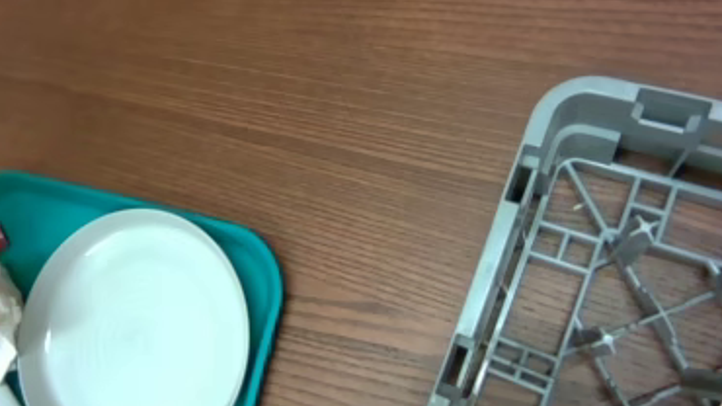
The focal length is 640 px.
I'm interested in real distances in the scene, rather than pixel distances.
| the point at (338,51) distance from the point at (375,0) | 45 millimeters |
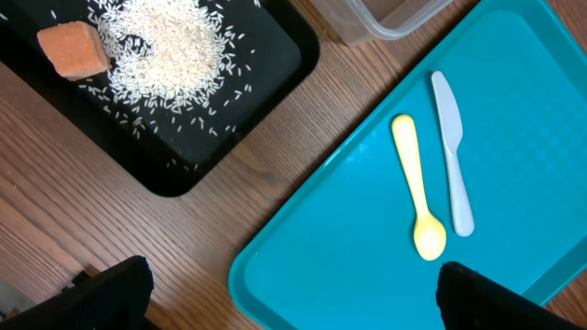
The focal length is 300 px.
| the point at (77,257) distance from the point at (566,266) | 526 millimeters |
